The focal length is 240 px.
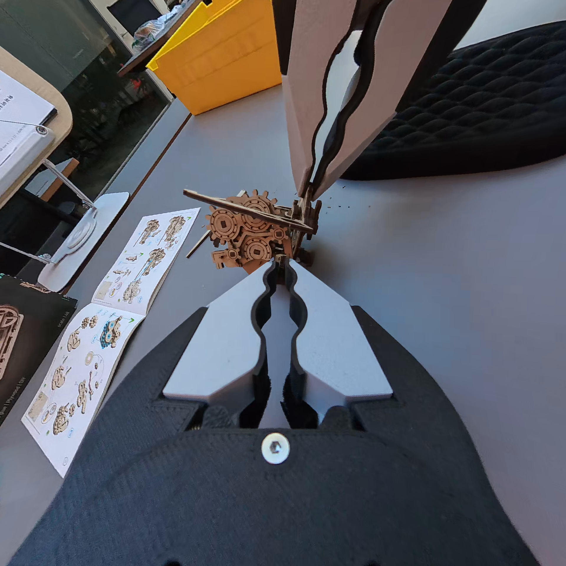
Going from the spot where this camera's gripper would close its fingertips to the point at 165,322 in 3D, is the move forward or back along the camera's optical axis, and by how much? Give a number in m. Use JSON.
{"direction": "forward", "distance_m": 0.091}

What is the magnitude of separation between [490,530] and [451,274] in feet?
0.42

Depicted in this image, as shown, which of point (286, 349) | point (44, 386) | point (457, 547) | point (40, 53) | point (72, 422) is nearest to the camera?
point (457, 547)

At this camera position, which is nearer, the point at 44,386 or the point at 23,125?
the point at 44,386

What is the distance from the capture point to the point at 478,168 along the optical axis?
6.31 inches

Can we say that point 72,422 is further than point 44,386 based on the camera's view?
No

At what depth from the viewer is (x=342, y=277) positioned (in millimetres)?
175

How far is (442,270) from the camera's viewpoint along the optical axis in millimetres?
146

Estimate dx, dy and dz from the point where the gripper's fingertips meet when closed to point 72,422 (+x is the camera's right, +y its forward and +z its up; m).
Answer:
(-0.209, 0.084, -0.153)

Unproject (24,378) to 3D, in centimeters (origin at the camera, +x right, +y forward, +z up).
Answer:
(-34.0, 31.3, -12.5)

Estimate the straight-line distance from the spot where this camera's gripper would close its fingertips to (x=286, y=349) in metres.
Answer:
0.06

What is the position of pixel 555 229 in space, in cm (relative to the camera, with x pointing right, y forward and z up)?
(14.8, 12.9, 2.9)

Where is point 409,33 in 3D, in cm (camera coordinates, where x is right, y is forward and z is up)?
(5.6, 10.5, 11.0)

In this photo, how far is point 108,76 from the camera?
136.61 inches

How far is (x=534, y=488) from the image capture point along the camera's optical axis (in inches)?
3.70

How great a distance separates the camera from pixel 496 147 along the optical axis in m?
0.15

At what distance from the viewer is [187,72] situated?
412 millimetres

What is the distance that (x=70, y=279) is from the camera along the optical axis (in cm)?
40.8

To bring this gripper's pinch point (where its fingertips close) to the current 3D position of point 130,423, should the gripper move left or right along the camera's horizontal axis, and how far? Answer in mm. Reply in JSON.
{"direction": "left", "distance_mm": 37}

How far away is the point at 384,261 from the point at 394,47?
0.11 meters

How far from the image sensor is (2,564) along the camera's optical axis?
0.20 metres

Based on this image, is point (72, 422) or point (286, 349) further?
point (72, 422)

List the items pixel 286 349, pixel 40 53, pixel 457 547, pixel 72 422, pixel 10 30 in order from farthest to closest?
pixel 40 53, pixel 10 30, pixel 72 422, pixel 286 349, pixel 457 547

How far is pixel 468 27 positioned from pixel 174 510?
0.19 meters

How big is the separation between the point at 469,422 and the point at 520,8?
351 millimetres

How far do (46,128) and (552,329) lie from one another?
22.94 inches

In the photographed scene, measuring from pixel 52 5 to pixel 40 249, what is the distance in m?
4.09
